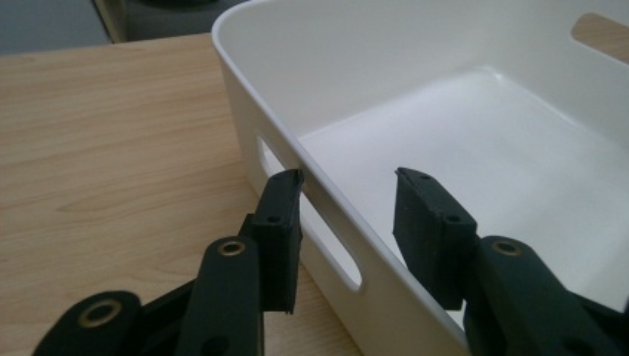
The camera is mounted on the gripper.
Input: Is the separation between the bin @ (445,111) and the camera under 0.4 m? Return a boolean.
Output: True
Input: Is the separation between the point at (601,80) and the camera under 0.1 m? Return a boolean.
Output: False
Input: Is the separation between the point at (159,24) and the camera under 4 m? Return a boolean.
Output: True
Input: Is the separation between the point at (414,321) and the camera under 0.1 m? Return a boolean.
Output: True
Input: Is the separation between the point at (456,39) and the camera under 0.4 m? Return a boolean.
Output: True
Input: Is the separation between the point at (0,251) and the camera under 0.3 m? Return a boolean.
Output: True
